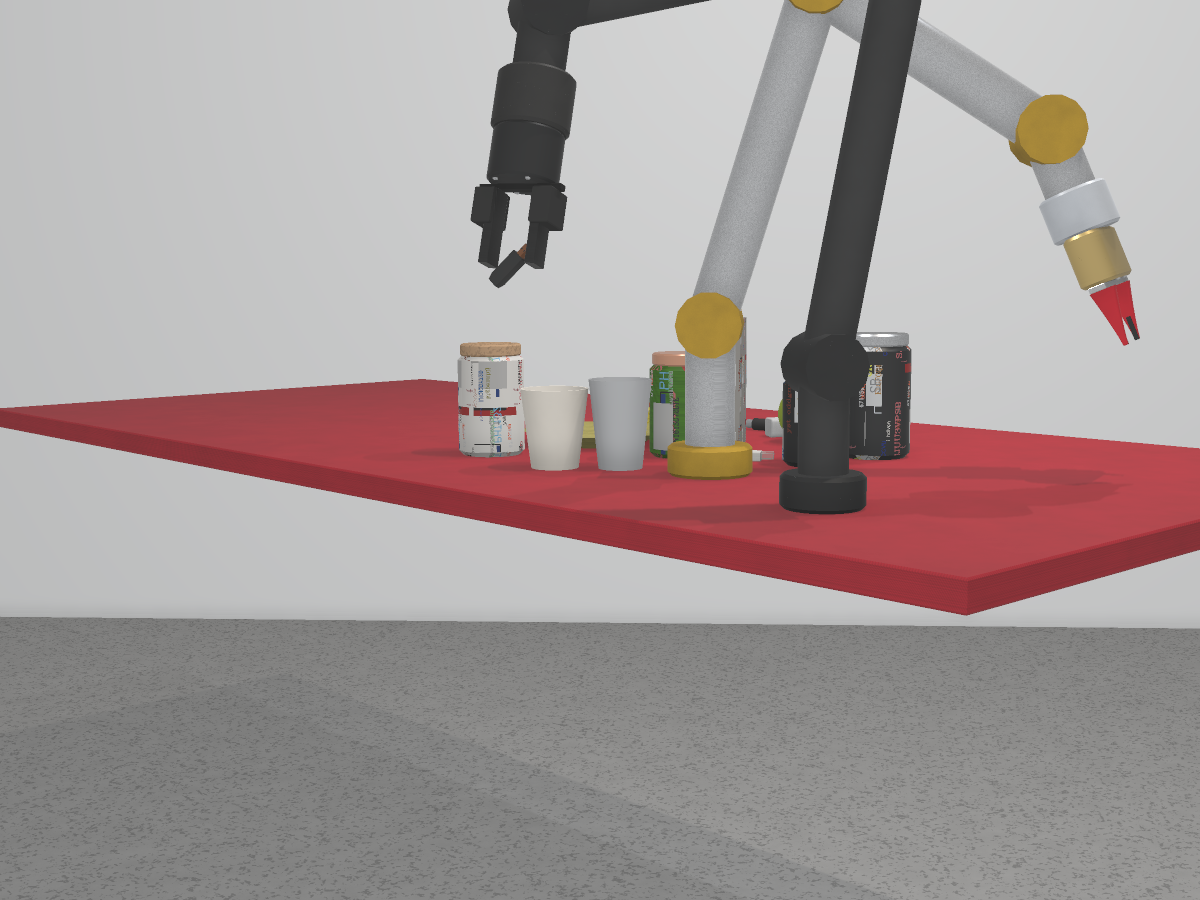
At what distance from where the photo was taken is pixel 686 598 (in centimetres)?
442.5

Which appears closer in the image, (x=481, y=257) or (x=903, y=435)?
(x=481, y=257)

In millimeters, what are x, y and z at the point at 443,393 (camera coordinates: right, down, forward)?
(-291, -105, 2824)

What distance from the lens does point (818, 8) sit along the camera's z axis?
5.314ft

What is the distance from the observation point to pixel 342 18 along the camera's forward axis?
168.60 inches

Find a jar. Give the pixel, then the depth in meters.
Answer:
(882, 399), 1.836 meters

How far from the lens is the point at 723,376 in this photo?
5.571 feet

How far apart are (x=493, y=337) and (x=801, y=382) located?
2959 millimetres

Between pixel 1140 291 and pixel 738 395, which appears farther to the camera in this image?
pixel 1140 291

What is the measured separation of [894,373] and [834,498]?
427 mm

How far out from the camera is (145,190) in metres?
4.379

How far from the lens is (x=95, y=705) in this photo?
11.957 feet

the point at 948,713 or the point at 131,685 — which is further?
the point at 131,685

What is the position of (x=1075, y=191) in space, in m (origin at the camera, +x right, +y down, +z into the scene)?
(0.511, -0.278, 1.630)

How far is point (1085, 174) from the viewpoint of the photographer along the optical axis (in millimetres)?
1641

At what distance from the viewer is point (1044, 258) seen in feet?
13.907

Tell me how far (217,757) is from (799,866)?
1.318m

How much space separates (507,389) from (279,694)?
2071mm
